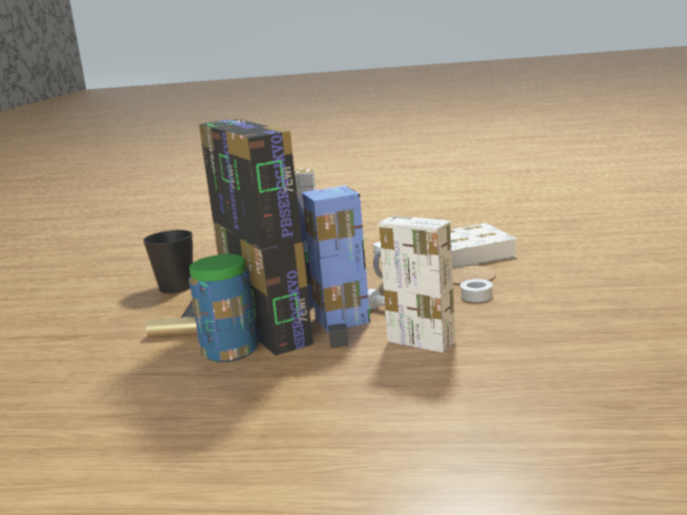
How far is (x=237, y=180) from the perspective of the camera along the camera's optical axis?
105.9 centimetres

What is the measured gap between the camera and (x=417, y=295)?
3.418 feet

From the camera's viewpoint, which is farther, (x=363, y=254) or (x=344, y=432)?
(x=363, y=254)

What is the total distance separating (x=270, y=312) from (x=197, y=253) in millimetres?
562

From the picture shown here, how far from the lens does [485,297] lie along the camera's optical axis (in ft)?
3.962

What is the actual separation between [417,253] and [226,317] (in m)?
0.272

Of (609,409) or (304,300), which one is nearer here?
(609,409)

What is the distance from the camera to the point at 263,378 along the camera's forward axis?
3.351 feet

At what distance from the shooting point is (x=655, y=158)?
2.052 meters

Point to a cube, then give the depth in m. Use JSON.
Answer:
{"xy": [338, 335], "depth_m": 1.087}

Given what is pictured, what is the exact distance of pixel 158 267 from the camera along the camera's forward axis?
4.426 ft

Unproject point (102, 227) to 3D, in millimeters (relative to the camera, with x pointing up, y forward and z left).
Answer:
(72, 1858, 571)

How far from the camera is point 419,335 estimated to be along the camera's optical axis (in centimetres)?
106.0

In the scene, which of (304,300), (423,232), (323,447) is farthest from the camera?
(304,300)

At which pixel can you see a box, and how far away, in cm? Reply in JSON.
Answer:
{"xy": [336, 255], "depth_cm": 112.0}

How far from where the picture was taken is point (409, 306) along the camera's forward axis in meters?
1.055

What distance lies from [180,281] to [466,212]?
2.204 feet

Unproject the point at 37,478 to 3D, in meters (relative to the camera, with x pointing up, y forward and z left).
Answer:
(-0.238, 0.842, 0.329)

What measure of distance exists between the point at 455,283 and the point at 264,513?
2.076 ft
